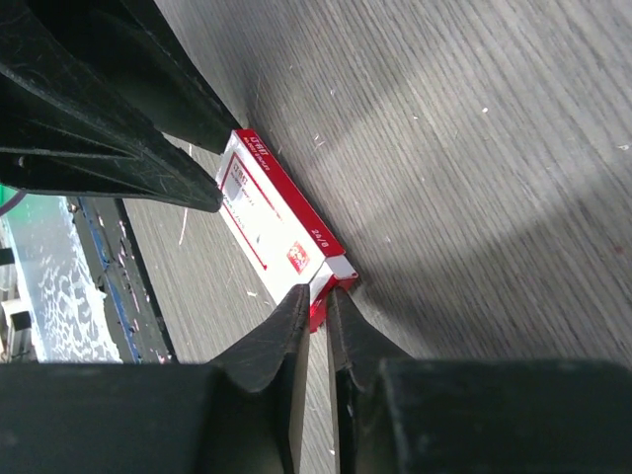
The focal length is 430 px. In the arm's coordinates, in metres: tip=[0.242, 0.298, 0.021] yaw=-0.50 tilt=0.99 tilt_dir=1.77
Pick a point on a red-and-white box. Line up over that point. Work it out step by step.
Red-and-white box: pixel (293, 251)
Spot straight below the gripper: (316, 293)
Error right in the picture ≈ -0.011 m
Error up in the picture ≈ 0.013 m
Picture right, in the arm's axes = (cos(yaw), sin(yaw)) = (cos(-0.50), sin(-0.50)) = (0.878, -0.479)
Picture up, in the arm's axes = (-sin(yaw), cos(yaw)) = (0.479, 0.878)
Move = error right × picture right + error up × picture up = -0.011 × (0.878, -0.479) + 0.013 × (0.479, 0.878) = (-0.003, 0.017) m
Goal = tip + move = (0.242, 0.298) + (-0.003, 0.017) = (0.239, 0.315) m
Length of the move = √((-0.003)² + 0.017²) = 0.017 m
Lined up before moving (within 0.02 m)? 0.017 < 0.02, so yes
